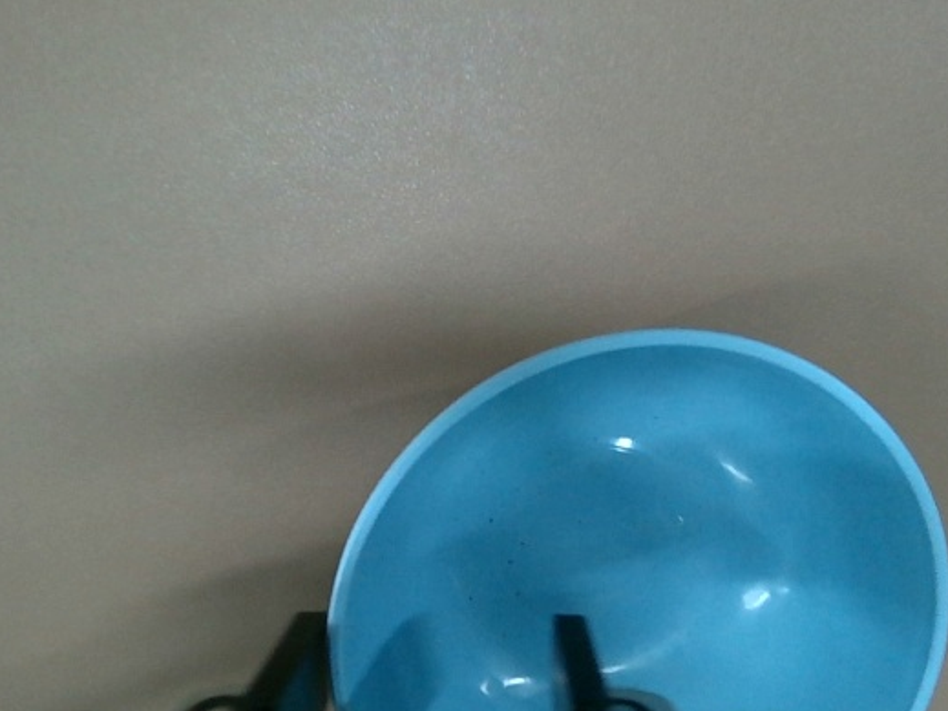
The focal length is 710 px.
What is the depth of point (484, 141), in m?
0.178
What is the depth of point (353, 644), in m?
0.152
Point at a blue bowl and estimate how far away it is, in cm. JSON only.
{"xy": [691, 490], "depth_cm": 18.7}
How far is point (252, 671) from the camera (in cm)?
20.2
